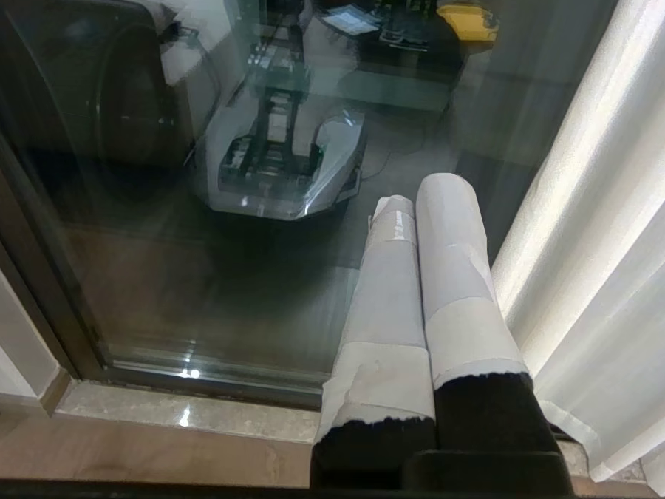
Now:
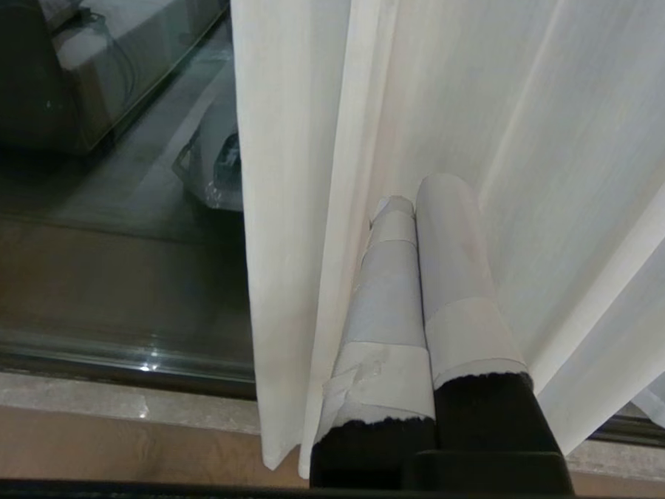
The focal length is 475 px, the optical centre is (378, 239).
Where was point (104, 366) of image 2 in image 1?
[218, 382]
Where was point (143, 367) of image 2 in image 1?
[255, 383]
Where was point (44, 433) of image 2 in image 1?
[169, 448]
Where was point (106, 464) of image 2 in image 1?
[230, 479]
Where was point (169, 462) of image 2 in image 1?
[289, 478]
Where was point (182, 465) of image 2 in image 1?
[302, 481]
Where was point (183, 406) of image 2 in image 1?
[296, 422]
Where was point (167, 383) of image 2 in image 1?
[278, 399]
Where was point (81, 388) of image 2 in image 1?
[198, 404]
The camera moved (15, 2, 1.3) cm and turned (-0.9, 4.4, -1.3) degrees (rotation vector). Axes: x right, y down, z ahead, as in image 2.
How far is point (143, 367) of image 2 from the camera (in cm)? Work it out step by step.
Same point in image 1: (255, 383)
Lens distortion: small
Without the rotation = (255, 383) rotated by (0.9, -4.4, 1.3) degrees = (213, 375)
Parallax in x = 213 - 143 = 70 px
Pixels from centre = 213 - 378 = -165 px
Depth = (focal length * move right - pixels from centre * move ahead) / parallax = (475 * 15 - (-165) * 1.3) / 70 = (7125 - (-214.5)) / 70 = 7339.5 / 70 = 104.8 cm
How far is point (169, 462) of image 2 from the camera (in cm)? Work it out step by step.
Same point in image 1: (289, 478)
Lens distortion: small
Without the rotation = (289, 478) rotated by (0.9, -4.4, 1.3) degrees = (246, 470)
Parallax in x = 246 - 169 = 77 px
Pixels from centre = 246 - 378 = -132 px
Depth = (focal length * move right - pixels from centre * move ahead) / parallax = (475 * 15 - (-132) * 1.3) / 77 = (7125 - (-171.6)) / 77 = 7296.6 / 77 = 94.8 cm
